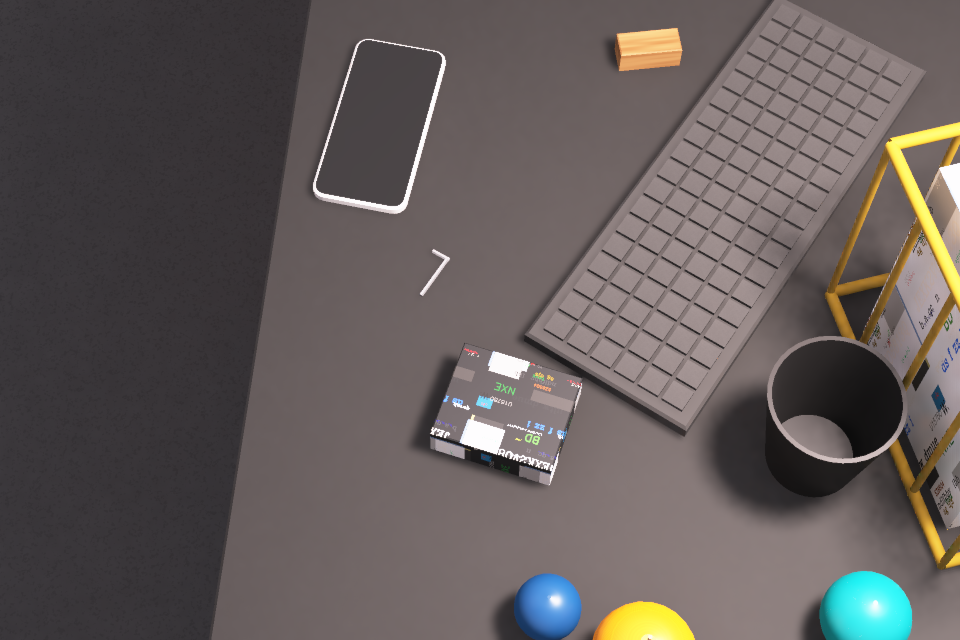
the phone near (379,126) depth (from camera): 4 feet
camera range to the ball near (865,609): 3 feet
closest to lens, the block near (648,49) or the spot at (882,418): The spot at (882,418)
